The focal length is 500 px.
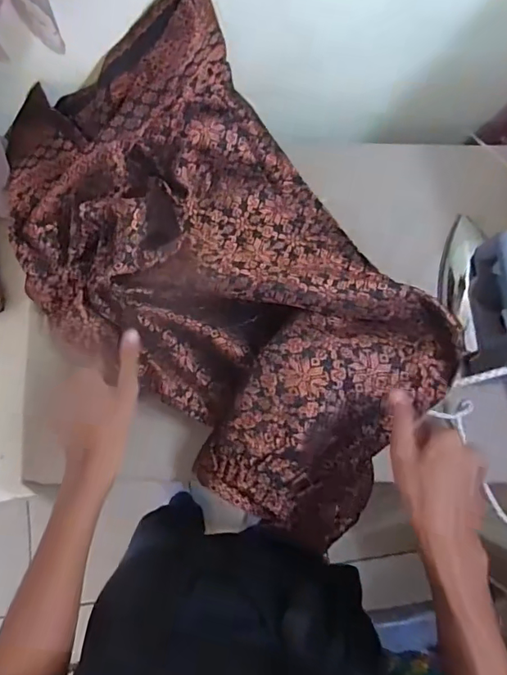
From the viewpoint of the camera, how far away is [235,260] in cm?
61.0

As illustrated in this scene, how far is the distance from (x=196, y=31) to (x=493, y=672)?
623 mm

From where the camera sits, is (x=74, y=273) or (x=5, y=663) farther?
(x=74, y=273)

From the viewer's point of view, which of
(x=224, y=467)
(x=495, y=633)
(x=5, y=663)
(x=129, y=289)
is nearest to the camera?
(x=5, y=663)

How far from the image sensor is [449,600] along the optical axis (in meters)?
0.439

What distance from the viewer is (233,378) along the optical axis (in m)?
0.621

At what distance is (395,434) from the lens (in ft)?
1.674

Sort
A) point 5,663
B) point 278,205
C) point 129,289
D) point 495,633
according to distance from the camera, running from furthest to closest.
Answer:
point 278,205 → point 129,289 → point 495,633 → point 5,663

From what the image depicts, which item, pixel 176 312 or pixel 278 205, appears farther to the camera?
pixel 278 205

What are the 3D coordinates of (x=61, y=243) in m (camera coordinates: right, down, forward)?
(-0.250, -0.123, 0.618)

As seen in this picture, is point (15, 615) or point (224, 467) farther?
point (224, 467)

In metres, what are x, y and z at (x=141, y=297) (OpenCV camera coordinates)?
(-0.145, -0.052, 0.623)

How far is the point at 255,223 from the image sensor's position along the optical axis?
712mm

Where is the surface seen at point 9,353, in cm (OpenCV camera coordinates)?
(-40.8, 2.5, 79.3)

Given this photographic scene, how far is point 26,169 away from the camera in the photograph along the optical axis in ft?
2.090

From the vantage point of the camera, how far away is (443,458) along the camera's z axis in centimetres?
48.8

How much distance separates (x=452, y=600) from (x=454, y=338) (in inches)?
10.54

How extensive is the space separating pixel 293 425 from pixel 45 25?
1.588 feet

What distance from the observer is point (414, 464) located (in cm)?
48.3

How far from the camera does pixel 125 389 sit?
1.699 feet

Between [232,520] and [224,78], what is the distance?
48.11 inches

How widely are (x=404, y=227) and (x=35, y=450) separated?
1.953 ft

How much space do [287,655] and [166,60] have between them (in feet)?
1.882
